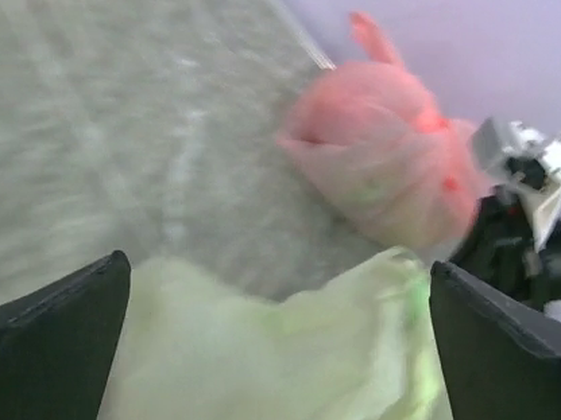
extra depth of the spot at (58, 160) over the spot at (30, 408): 14.3 inches
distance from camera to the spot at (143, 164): 20.0 inches
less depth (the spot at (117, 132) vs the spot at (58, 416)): The spot at (58, 416)
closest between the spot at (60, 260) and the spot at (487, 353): The spot at (487, 353)
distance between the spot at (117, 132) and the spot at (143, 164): 1.5 inches
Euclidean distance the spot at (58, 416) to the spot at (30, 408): 0.5 inches
